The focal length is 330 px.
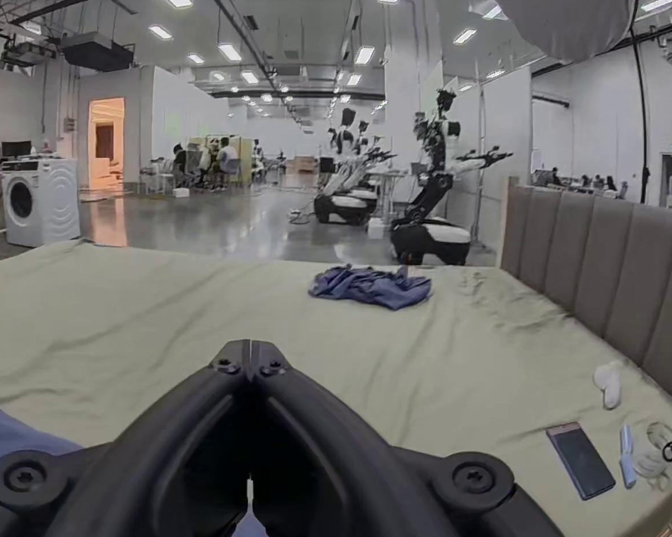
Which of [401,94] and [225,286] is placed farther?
[401,94]

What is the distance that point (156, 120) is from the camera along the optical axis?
6.14 m

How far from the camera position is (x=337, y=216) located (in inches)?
174.22

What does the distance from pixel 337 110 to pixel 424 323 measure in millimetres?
7987

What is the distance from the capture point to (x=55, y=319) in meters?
0.56

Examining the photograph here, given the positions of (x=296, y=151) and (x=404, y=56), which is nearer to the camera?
(x=404, y=56)

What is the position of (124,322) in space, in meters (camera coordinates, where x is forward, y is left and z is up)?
(0.639, 0.473, -0.144)

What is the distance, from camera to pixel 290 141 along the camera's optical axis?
7803mm

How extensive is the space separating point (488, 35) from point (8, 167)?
10.71m

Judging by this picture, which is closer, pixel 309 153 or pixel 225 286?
pixel 225 286

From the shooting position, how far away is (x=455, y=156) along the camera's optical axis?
258.9 cm

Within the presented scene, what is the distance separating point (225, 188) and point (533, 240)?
22.653ft

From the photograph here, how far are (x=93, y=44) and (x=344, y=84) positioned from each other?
6196 millimetres

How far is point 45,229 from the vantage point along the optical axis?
6.743ft

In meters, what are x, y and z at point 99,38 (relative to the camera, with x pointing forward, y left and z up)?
(4.135, 4.541, 4.569)

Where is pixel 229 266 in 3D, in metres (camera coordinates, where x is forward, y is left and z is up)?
(1.120, 0.374, 0.001)

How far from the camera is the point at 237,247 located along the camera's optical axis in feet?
9.84

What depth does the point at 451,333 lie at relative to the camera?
0.78 m

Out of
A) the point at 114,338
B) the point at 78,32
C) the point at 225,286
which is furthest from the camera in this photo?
the point at 78,32

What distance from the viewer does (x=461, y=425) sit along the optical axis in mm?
488

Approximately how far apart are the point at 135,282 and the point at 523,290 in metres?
1.28

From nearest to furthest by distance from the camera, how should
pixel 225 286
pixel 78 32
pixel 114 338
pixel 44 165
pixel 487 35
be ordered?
1. pixel 114 338
2. pixel 225 286
3. pixel 44 165
4. pixel 78 32
5. pixel 487 35

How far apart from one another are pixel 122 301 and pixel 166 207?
480.8 centimetres
